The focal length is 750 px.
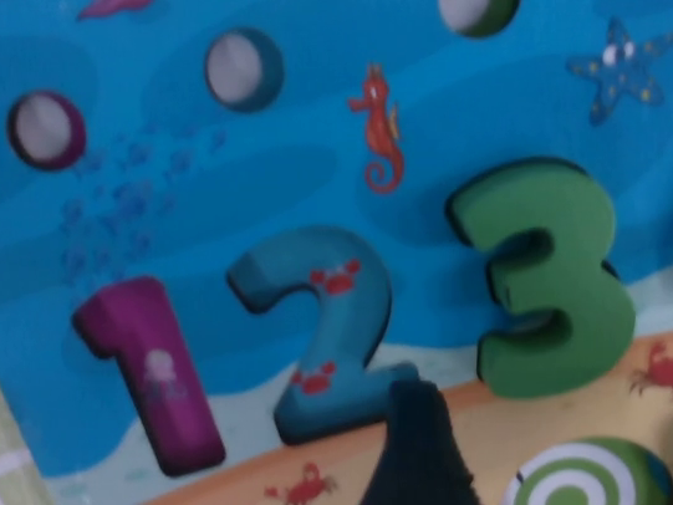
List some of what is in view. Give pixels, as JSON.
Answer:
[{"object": "green ringed disc", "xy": [572, 500]}]

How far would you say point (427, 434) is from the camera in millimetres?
94

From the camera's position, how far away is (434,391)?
108 millimetres

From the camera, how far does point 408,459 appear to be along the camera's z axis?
8.6 cm

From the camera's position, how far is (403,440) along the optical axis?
91 mm
